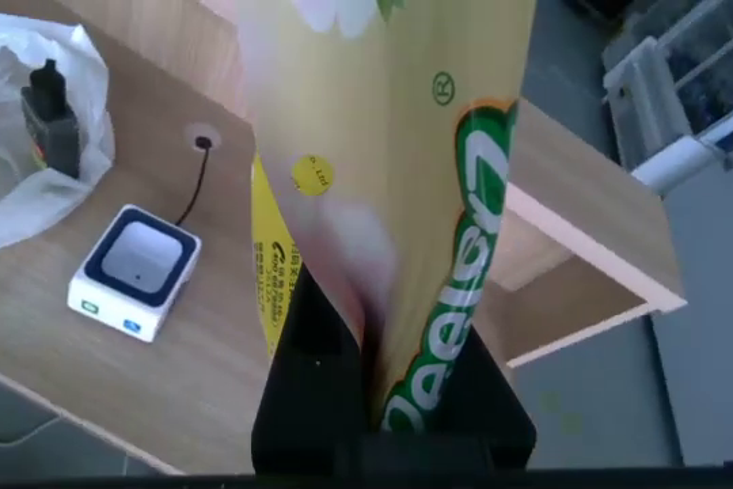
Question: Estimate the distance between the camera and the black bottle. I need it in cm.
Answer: 44.2 centimetres

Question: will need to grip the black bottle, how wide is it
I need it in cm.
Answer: 4.9 centimetres

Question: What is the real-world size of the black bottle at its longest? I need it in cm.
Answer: 10.9 centimetres

